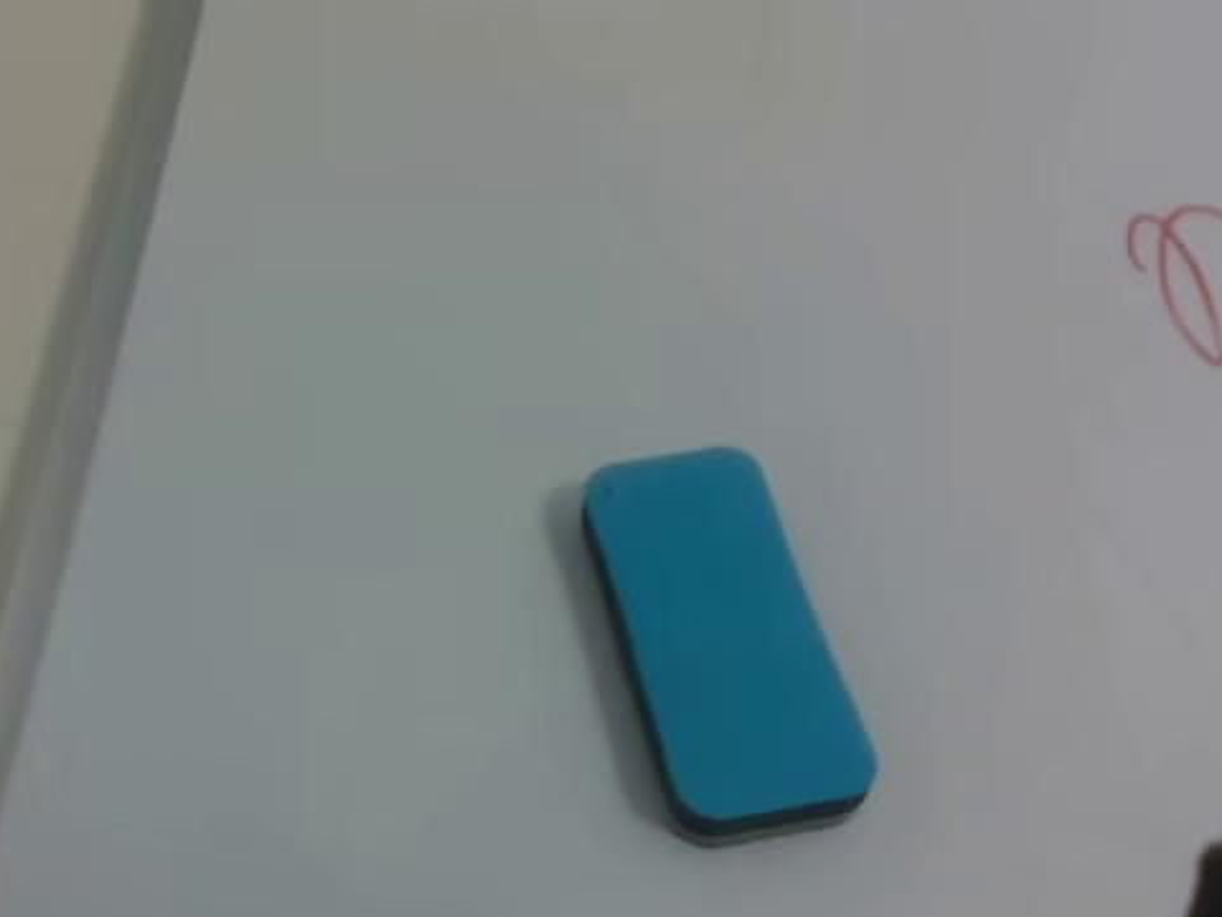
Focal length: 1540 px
Width across the eraser, please.
A) 51 millimetres
B) 104 millimetres
Answer: A)
wondering how long the eraser is
A) 168 millimetres
B) 69 millimetres
C) 108 millimetres
Answer: C)
What's the depth of the whiteboard in this frame?
A) 460 millimetres
B) 319 millimetres
Answer: A)
